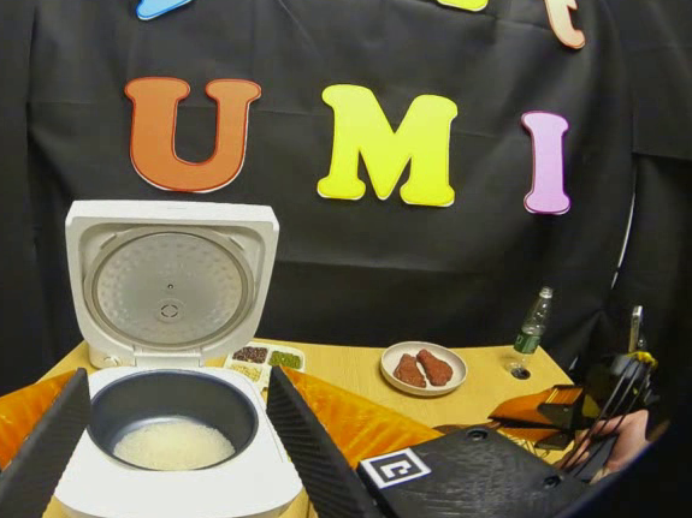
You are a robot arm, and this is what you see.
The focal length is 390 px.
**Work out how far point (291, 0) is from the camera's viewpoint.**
Around 713mm.

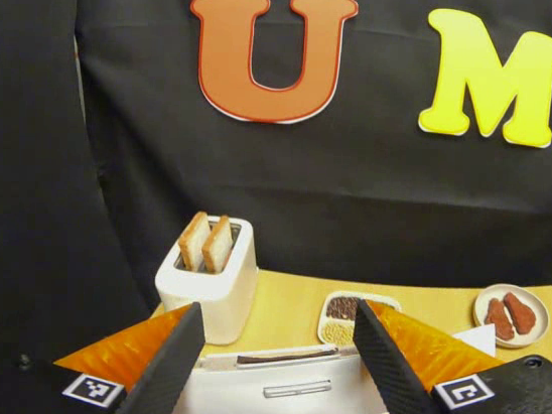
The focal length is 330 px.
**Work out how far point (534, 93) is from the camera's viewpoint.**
Around 479mm.

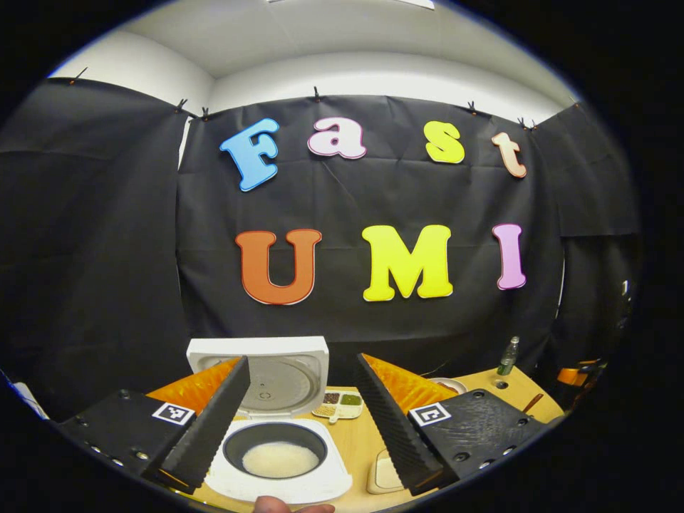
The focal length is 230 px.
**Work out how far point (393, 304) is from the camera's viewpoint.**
Around 805mm.

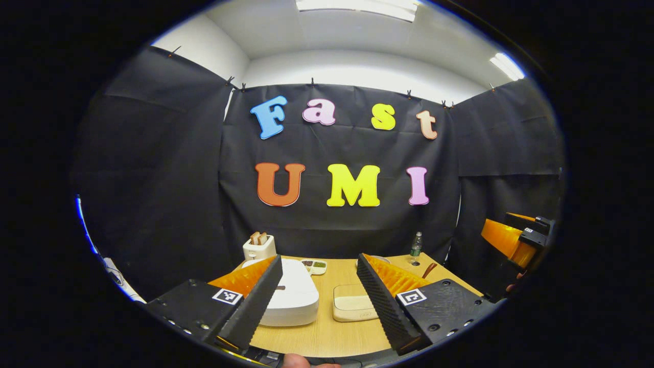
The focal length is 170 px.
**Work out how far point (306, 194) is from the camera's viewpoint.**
Around 998mm.

